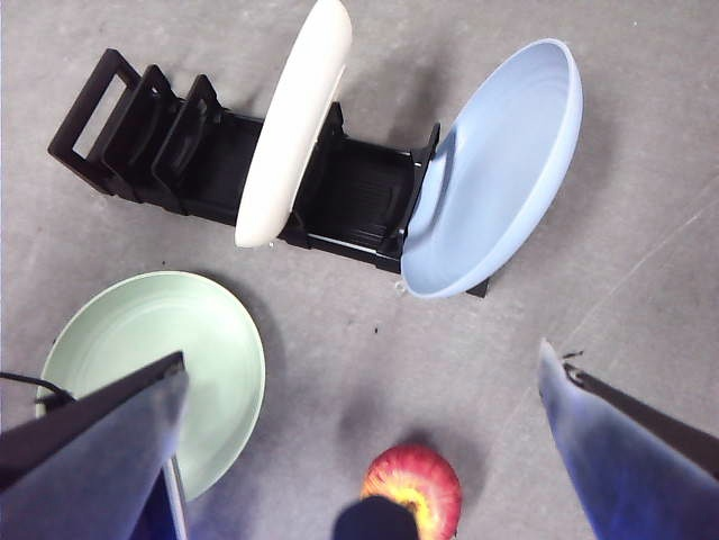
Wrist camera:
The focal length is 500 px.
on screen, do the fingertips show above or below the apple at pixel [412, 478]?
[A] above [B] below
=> A
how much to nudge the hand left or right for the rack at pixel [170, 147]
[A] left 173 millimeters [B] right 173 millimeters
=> A
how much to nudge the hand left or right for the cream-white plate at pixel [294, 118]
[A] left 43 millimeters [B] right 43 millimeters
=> A
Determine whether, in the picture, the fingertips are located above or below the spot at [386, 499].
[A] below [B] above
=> B
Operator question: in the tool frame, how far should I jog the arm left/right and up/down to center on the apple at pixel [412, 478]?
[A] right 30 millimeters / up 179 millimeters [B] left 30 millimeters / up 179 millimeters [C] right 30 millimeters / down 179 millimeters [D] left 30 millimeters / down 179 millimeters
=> C
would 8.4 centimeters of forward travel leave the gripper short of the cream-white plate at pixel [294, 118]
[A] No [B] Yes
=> B
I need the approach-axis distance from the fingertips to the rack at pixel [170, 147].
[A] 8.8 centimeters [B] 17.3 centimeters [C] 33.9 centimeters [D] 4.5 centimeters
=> C
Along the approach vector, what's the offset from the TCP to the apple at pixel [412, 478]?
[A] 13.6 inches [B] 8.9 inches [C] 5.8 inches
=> C
